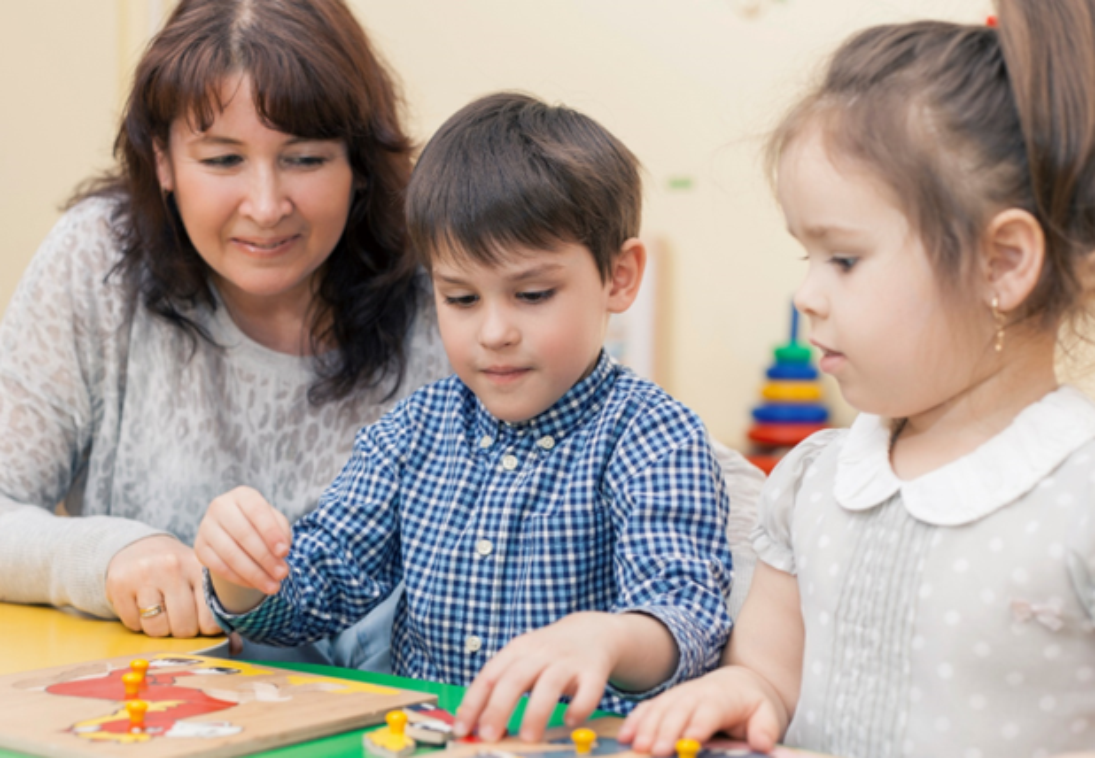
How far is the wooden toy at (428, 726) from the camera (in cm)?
72.0
